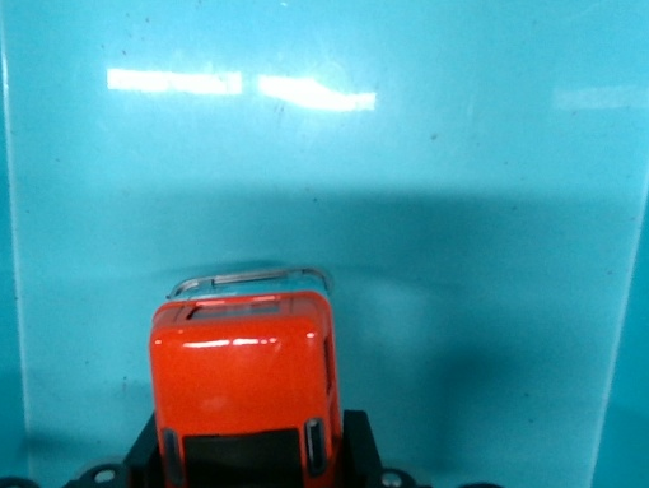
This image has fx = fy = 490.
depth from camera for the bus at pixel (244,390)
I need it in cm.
roughly 11.6 centimetres
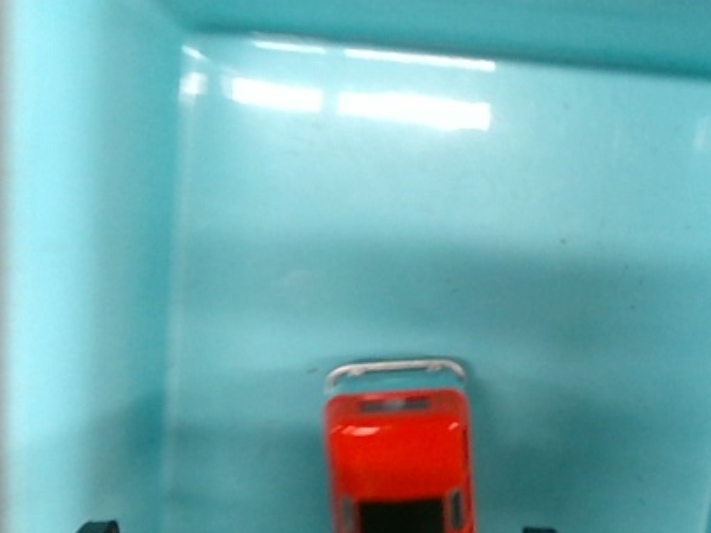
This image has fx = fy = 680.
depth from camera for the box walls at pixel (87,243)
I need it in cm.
roughly 19.7 centimetres
